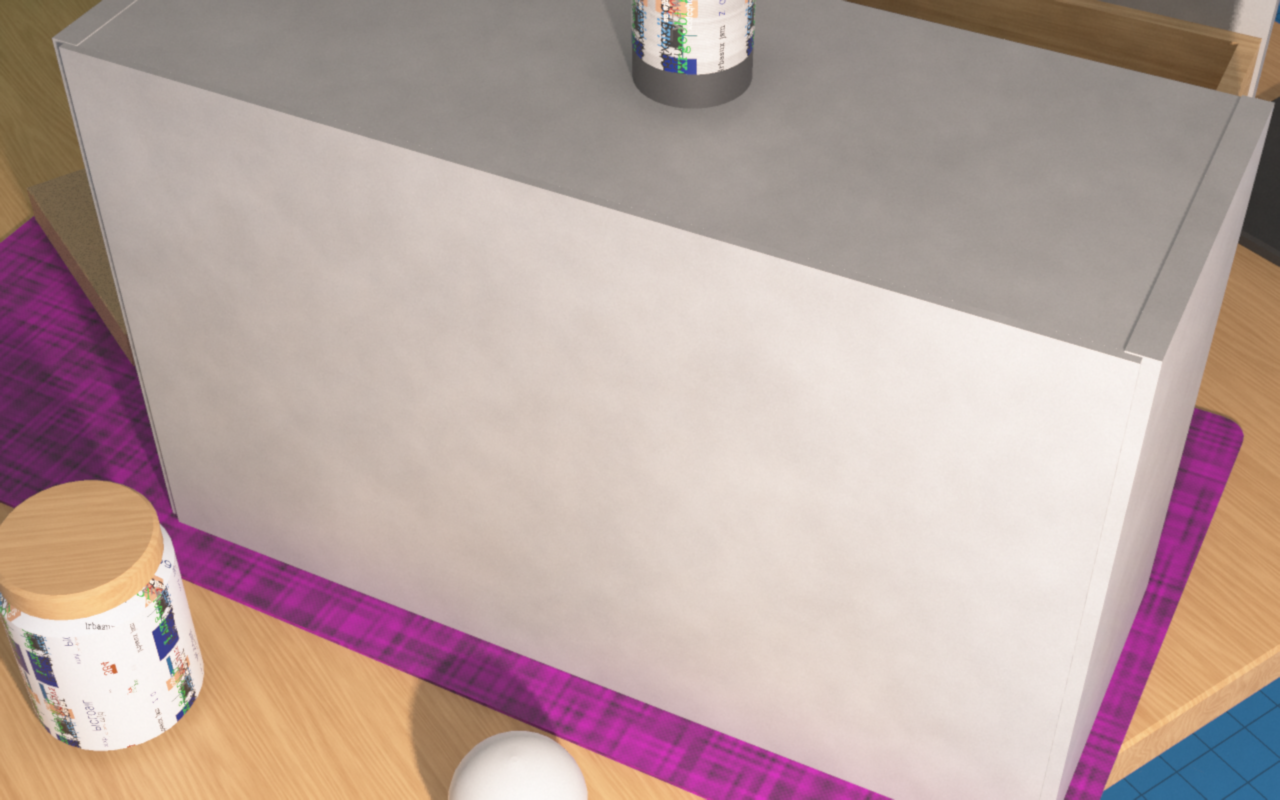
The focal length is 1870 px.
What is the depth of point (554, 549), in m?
0.79
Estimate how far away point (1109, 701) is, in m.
0.83
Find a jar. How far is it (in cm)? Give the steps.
Position in the image: (98, 615)
Edges: (61, 485), (129, 746)
Apparent span = √((129 − 61)² + (746 − 485)²) = 270 px
True span ≈ 11.7 cm
Depth = focal length × true span ÷ apparent span = 1870 × 11.7 ÷ 270 = 81.0 cm
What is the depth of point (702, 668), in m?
0.79
